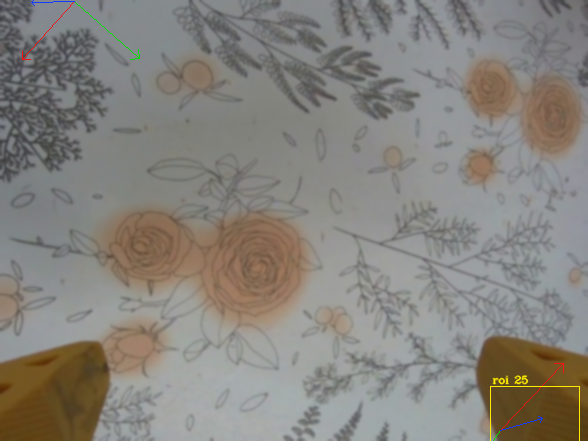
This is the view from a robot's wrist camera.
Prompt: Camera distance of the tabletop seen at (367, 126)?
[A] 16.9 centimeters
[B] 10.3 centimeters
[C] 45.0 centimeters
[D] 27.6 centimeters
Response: [A] 16.9 centimeters

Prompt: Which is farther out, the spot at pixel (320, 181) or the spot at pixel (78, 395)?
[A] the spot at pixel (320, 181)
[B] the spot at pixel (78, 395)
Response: [A] the spot at pixel (320, 181)

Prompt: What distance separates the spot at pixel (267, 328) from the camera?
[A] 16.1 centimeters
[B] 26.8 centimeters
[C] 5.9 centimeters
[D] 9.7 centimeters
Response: [A] 16.1 centimeters

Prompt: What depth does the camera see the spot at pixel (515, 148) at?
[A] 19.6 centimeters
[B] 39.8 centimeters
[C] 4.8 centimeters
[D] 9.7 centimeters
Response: [A] 19.6 centimeters

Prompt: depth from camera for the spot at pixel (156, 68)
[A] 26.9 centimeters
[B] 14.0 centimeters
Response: [B] 14.0 centimeters

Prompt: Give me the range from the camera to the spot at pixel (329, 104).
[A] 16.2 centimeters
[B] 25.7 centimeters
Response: [A] 16.2 centimeters

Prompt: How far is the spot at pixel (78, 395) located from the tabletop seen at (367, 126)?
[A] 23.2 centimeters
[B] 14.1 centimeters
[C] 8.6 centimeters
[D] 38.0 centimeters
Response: [B] 14.1 centimeters

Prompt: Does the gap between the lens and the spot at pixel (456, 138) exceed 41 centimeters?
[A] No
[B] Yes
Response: [A] No

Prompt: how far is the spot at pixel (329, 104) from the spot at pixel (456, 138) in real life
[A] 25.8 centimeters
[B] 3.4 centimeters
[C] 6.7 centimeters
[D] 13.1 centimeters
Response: [C] 6.7 centimeters

